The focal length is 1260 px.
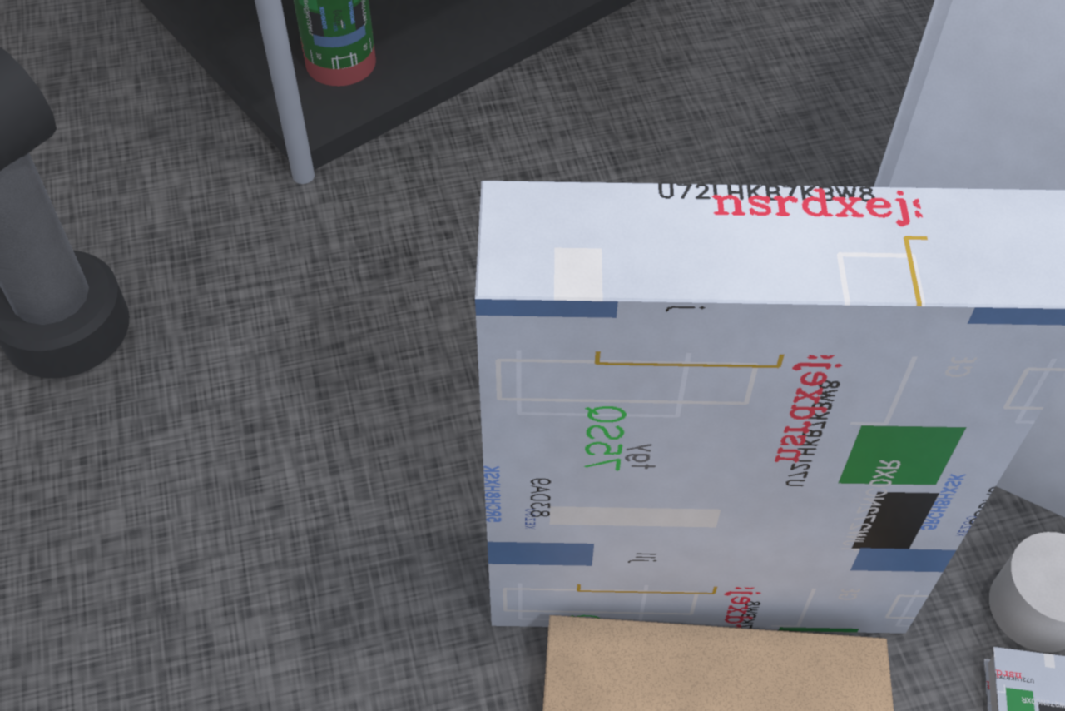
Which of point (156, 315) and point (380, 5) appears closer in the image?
point (156, 315)

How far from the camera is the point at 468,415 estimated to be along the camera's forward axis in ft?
2.35

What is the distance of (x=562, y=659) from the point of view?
1.976 feet

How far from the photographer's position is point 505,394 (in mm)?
469

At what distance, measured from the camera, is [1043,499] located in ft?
2.23

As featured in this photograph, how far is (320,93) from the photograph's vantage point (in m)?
0.85

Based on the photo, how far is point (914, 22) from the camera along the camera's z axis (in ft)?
3.01

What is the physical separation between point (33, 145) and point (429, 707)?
0.34m

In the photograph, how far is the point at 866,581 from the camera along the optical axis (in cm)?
59.3

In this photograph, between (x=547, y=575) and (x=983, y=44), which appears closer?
(x=983, y=44)

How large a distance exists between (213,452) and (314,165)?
22.0cm

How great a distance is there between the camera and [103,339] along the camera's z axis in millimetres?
723

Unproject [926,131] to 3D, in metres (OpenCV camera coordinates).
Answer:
(0.170, -0.097, 0.543)

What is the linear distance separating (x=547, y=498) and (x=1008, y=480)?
294 mm

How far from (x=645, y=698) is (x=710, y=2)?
0.55 m

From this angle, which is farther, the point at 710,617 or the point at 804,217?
the point at 710,617

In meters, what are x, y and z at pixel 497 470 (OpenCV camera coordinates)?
(-0.014, 0.047, 0.515)
